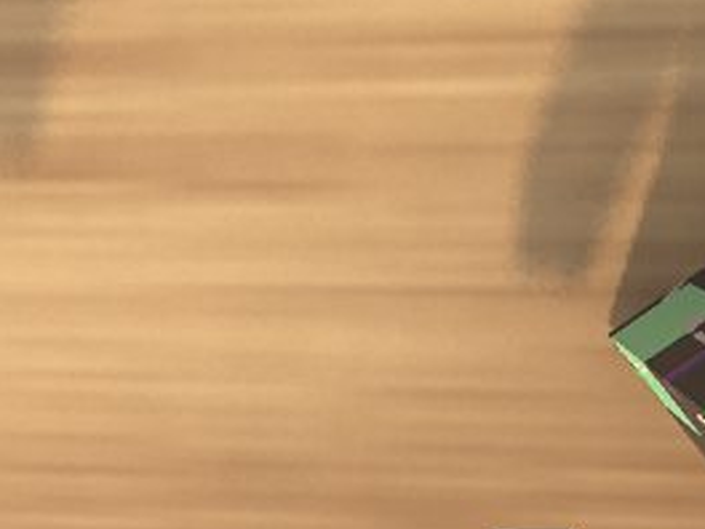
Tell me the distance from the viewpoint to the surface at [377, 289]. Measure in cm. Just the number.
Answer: 10.5
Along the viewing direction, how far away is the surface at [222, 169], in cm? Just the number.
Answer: 10.0
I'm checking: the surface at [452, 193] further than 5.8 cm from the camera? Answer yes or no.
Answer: Yes.
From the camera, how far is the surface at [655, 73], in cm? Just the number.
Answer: 10.2
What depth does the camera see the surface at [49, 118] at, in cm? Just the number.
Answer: 9.7
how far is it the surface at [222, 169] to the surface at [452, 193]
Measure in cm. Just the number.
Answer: 2.9
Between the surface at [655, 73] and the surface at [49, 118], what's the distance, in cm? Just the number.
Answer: 7.4
